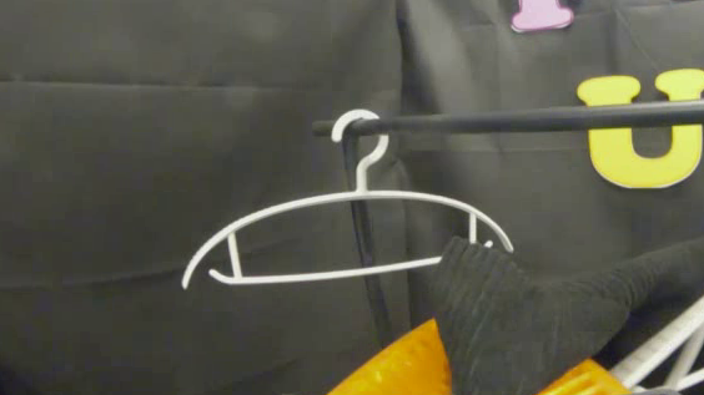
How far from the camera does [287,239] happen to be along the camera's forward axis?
0.927 metres

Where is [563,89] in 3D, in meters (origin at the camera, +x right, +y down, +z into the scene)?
(0.546, -0.311, 0.890)

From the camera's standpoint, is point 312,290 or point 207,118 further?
point 312,290

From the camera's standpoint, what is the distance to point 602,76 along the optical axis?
2.695 ft

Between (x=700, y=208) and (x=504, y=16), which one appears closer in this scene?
(x=700, y=208)

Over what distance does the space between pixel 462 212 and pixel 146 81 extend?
0.847m

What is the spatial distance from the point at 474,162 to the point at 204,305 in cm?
78.9

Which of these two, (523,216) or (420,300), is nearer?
(523,216)

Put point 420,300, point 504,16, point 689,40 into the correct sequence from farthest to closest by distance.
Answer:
point 420,300 > point 504,16 > point 689,40

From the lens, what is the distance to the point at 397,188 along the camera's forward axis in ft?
3.701

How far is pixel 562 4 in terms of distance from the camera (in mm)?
848

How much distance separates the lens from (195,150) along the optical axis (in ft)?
2.505

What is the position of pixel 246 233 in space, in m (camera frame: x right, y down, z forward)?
(-0.233, 0.097, 0.858)

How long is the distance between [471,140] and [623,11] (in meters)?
0.590

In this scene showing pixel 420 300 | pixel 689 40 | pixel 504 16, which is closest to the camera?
pixel 689 40

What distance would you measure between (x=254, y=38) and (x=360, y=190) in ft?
1.961

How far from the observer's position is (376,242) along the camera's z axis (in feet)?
3.602

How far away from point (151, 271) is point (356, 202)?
0.529 meters

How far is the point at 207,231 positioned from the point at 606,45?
108.5cm

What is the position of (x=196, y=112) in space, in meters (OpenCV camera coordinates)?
(-0.324, -0.171, 0.756)

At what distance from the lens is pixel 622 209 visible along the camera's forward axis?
0.814 m

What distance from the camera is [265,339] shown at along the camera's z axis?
0.894 meters

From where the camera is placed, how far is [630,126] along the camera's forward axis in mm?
221
